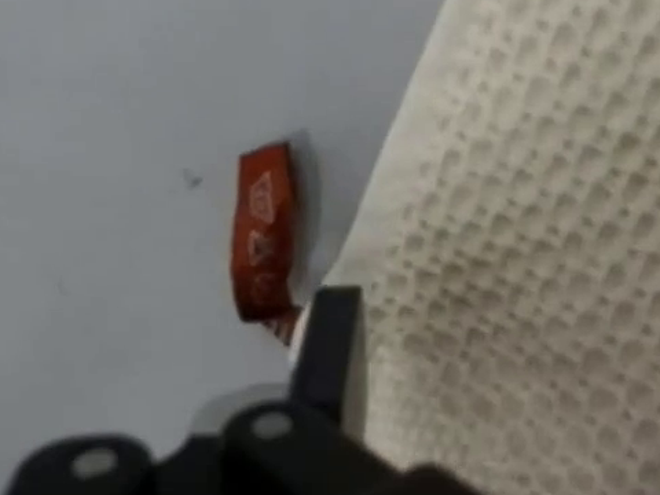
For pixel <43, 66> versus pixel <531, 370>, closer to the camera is pixel <531, 370>.
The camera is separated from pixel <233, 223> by 19 centimetres.
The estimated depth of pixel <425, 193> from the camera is 16 centimetres.
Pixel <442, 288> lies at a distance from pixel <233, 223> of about 5 centimetres.
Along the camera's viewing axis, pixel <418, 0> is 17 centimetres out.
